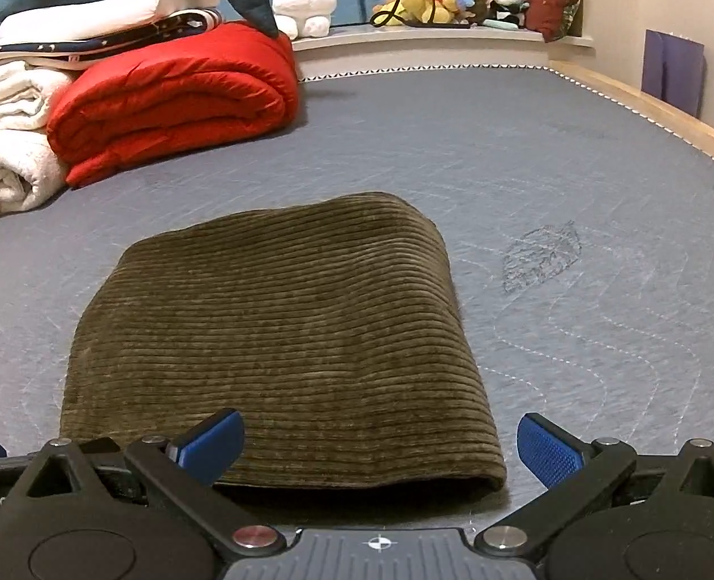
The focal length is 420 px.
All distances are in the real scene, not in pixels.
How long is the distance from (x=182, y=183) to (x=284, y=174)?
0.692 feet

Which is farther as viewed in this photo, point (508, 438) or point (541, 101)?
point (541, 101)

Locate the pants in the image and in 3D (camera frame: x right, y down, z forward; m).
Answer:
(284,343), at (-0.048, 0.034, 0.274)

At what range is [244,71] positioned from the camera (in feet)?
2.516

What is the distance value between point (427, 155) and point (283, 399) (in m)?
0.544

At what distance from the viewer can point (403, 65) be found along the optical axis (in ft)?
4.243

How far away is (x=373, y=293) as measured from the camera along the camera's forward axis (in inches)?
11.23

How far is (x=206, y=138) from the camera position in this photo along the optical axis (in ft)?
2.791

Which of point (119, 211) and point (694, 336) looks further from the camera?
point (119, 211)

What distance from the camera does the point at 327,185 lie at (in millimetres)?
613

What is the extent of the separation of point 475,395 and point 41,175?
3.411 ft

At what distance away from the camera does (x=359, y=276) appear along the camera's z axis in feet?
0.990

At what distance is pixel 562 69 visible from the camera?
120.3 centimetres

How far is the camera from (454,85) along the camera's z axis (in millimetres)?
1073

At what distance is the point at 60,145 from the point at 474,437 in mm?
1050

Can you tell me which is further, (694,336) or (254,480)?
(694,336)

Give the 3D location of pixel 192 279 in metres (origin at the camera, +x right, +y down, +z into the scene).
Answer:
(-0.135, -0.010, 0.331)

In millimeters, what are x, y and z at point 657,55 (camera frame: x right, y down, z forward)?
(907, -757, 921)
